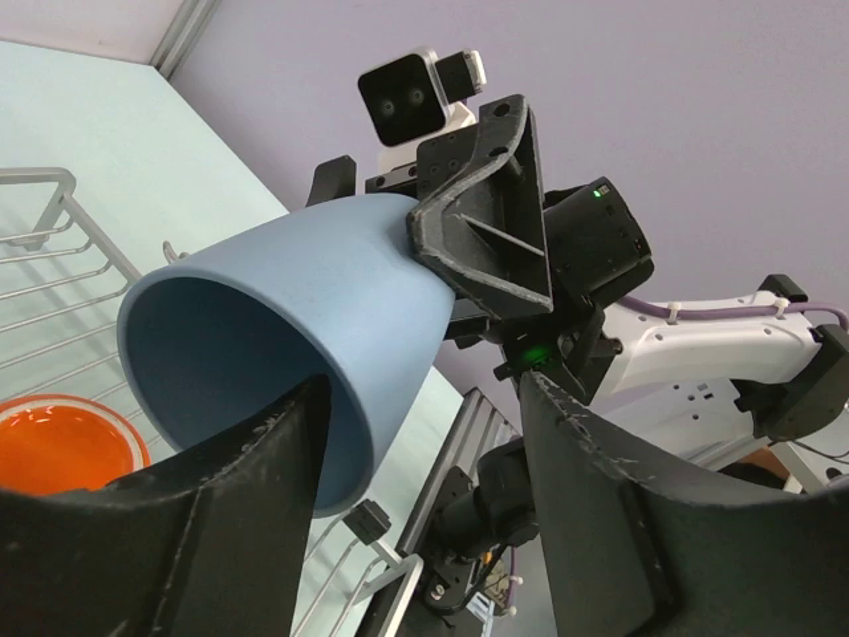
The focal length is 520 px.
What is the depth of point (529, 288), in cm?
20.9
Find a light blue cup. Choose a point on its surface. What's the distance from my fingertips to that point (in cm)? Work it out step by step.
Where the fingertips would meet: at (422, 384), depth ~ 14.9 cm
Light blue cup: at (265, 345), depth ~ 16.8 cm
Forward = object depth - fingertip depth = 16.8 - 14.9 = 1.9 cm
Right of the fingertips ~ -5.1 cm
Down from the fingertips ~ -1.0 cm
Total distance = sqrt(forward**2 + right**2 + down**2) = sqrt(1.9**2 + (-5.1)**2 + (-1.0)**2) = 5.5 cm
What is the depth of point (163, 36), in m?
0.78
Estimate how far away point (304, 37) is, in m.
0.76
